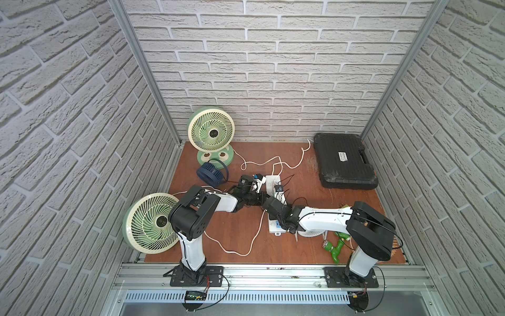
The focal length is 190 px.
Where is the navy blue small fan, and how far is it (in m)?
(210, 174), 0.923 m
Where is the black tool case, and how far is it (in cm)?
(343, 162), 103.7 cm
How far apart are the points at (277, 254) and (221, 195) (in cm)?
39.5
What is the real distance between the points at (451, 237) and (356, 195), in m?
0.379
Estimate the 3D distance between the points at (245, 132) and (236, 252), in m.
0.701
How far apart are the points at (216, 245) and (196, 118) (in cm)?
57.4
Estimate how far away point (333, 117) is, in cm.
112.8
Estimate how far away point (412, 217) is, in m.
0.842
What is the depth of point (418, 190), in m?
0.803
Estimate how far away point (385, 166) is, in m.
1.021
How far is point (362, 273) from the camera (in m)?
0.621
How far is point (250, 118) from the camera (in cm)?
112.9
